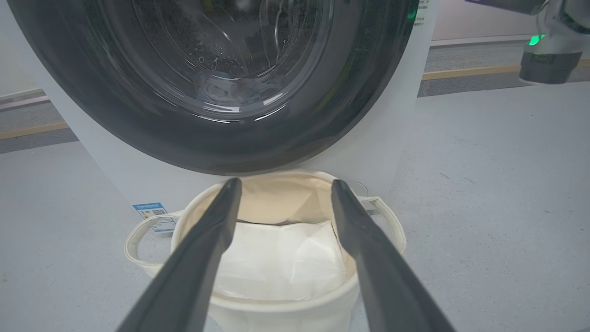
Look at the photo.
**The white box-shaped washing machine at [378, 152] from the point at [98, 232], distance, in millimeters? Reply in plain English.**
Around 828 millimeters.

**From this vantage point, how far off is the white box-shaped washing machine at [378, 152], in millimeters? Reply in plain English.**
It's about 459 millimeters away.

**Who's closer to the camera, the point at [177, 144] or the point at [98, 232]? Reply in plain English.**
It's the point at [177, 144].

